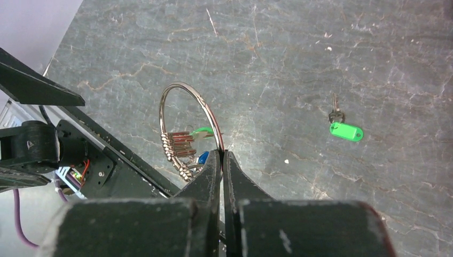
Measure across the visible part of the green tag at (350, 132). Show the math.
True span ~ 5.0 cm
Endpoints: (330, 126), (362, 136)
Span in the image = sqrt((362 - 330)**2 + (136 - 126)**2) = 34 px
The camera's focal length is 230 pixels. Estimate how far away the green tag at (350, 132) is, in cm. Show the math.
Depth = focal length * true span / span in the image = 230 * 5.0 / 34 = 33.8 cm
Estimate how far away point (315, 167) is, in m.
0.371
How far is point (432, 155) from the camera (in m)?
0.326
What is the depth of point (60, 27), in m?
0.624
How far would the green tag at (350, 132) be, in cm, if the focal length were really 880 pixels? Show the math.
Depth = focal length * true span / span in the image = 880 * 5.0 / 34 = 129.4 cm
